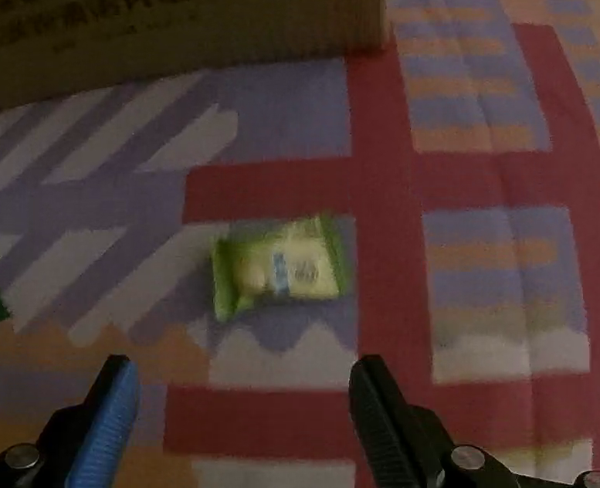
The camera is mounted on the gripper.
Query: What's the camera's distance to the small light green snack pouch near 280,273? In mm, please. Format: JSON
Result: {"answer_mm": 161}
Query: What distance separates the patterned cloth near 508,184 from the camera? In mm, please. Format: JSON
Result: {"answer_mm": 174}
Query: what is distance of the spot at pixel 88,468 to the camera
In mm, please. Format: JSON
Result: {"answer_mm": 73}
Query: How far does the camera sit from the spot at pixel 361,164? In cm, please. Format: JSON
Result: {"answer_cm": 18.5}
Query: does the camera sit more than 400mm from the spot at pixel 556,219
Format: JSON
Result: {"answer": false}
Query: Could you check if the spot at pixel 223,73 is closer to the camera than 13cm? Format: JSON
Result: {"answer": false}
